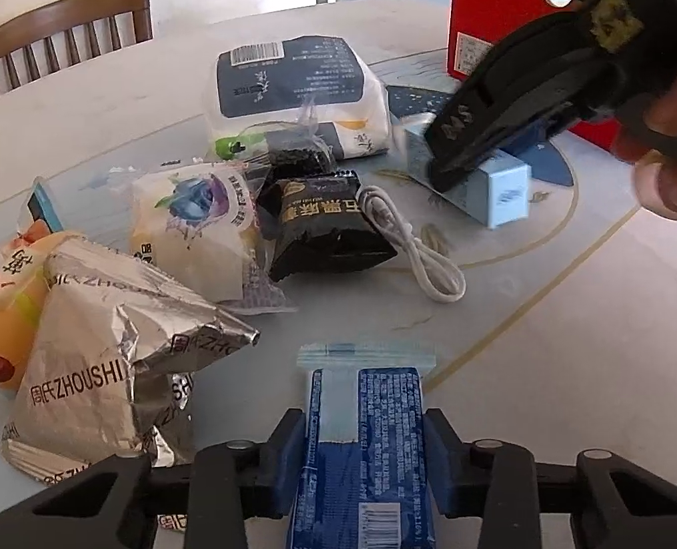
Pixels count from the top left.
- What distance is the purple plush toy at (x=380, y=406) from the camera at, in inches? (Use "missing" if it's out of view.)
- missing
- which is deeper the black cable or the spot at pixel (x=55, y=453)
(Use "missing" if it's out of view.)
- missing
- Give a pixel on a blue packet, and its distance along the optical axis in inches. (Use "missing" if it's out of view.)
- (x=369, y=459), 5.3 inches
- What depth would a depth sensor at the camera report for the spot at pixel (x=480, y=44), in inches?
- about 15.4 inches
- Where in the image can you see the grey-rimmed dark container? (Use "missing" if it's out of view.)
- missing
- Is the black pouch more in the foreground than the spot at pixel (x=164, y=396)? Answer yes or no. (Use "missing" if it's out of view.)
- no
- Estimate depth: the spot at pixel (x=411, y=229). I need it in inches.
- about 9.4 inches
